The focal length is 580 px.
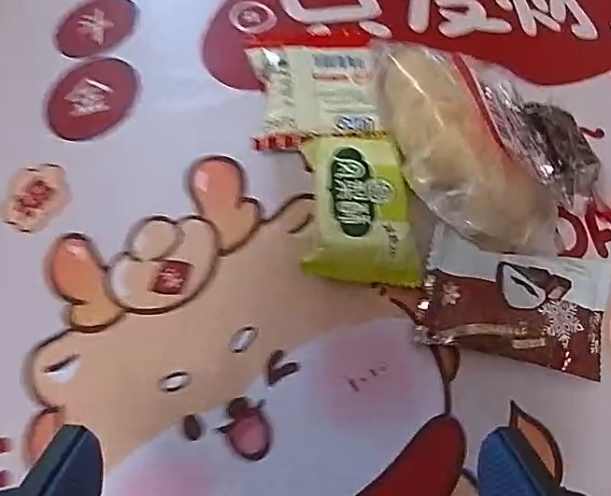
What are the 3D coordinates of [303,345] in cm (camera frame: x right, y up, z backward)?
(-0.1, -3.8, -22.2)

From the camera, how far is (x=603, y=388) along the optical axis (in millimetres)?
211

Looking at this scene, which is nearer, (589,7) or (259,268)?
(259,268)

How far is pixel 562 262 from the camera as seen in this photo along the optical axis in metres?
0.225

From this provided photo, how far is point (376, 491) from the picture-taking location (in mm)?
193

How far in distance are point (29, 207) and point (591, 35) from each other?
0.349 metres

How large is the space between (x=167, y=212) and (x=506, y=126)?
154 millimetres

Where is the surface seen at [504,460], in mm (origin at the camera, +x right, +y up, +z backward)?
(38, -40, -99)

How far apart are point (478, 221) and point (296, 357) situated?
88 mm

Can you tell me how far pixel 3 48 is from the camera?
0.317 meters

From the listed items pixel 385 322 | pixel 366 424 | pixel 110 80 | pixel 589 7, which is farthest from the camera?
pixel 589 7

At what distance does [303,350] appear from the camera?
8.67 inches

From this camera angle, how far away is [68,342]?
22.1 centimetres

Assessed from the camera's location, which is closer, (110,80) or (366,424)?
(366,424)

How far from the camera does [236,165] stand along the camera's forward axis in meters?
0.265

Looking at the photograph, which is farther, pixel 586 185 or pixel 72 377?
pixel 586 185

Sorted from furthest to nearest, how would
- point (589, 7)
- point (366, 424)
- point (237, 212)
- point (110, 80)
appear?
point (589, 7), point (110, 80), point (237, 212), point (366, 424)

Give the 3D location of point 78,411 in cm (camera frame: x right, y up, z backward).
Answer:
(-8.9, -6.3, -20.6)

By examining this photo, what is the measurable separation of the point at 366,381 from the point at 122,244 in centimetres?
12.0

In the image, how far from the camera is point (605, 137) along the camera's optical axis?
280 millimetres

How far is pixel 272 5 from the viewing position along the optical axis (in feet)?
1.075

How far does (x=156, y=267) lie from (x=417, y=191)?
11.3cm

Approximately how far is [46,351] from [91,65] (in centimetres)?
17.2
